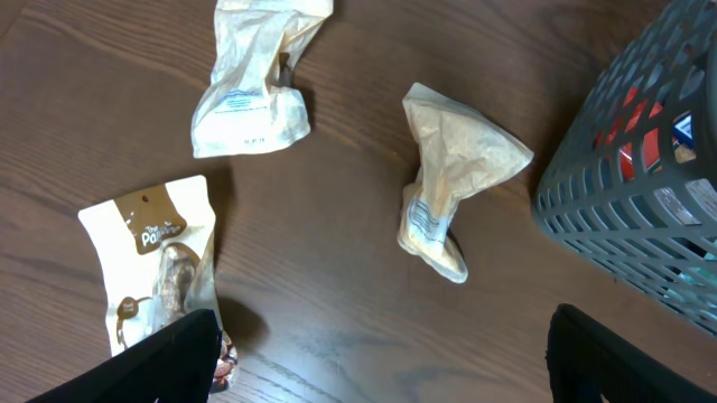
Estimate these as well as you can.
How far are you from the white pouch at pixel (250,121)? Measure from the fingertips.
About 320mm from the white pouch at pixel (250,121).
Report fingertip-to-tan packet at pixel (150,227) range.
I estimate 361mm.
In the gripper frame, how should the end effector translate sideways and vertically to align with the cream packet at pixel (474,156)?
The in-plane displacement from the gripper axis to the cream packet at pixel (474,156) amounts to 120mm right and 53mm down.
